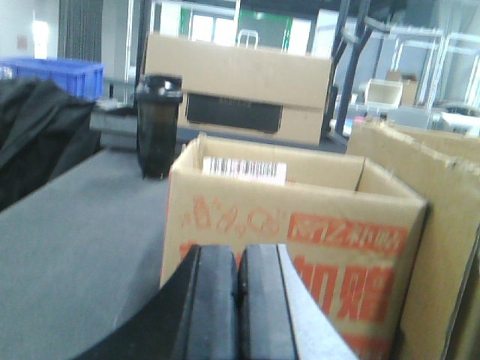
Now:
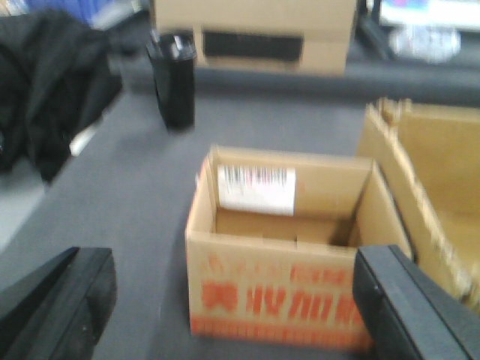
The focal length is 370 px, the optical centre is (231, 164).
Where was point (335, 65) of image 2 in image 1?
[310, 137]
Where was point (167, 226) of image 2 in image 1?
[135, 247]
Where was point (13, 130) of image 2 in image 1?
out of view
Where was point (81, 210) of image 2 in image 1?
[34, 229]
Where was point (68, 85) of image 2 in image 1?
[42, 145]
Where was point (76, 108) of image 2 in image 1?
[46, 170]
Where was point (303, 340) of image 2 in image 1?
hidden
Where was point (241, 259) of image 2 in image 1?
[230, 205]
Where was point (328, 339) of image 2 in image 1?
hidden
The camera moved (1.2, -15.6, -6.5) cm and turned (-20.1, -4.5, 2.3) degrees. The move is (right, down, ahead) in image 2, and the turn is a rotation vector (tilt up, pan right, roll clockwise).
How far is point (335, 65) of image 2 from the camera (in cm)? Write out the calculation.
In image 1: (310, 137)
Lens distortion: small
Corrected for the turn = (310, 137) rotated by (20.1, 4.5, -2.3) degrees = (346, -9)
Parallax in y = -9 − 65 = -74 px
Pixels from centre = -9 − 164 = -173 px
Depth = (focal length × move down − pixels from centre × move ahead) ÷ parallax = (370 × (-15.6) − (-173) × (-6.5)) ÷ (-74) = (-5772 − 1124.5) ÷ (-74) = -6896.5 ÷ (-74) = 93.2 cm
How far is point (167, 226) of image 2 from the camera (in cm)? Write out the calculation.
In image 1: (135, 247)
Lens distortion: small
Corrected for the turn = (135, 247) rotated by (20.1, 4.5, -2.3) degrees = (168, 118)
Parallax in y = 118 − 226 = -108 px
Pixels from centre = 118 − 164 = -46 px
Depth = (focal length × move down − pixels from centre × move ahead) ÷ parallax = (370 × (-15.6) − (-46) × (-6.5)) ÷ (-108) = (-5772 − 299) ÷ (-108) = -6071 ÷ (-108) = 56.2 cm
